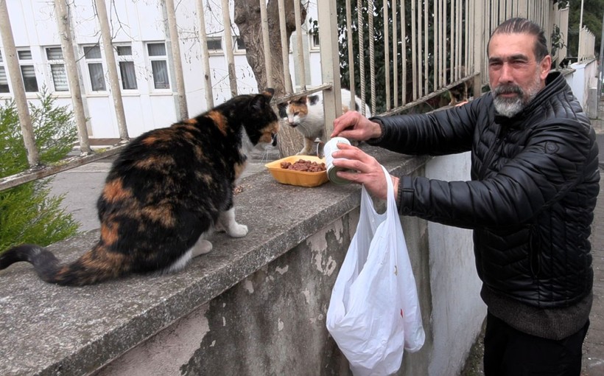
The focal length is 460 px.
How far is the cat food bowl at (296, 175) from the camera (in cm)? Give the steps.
Endpoints: (268, 171), (326, 171)
Actual size ≈ 27.9 cm
Size in the image = 326 − 268 = 58 px
Depth = focal length × actual size ÷ size in the image = 460 × 27.9 ÷ 58 = 221.3 cm
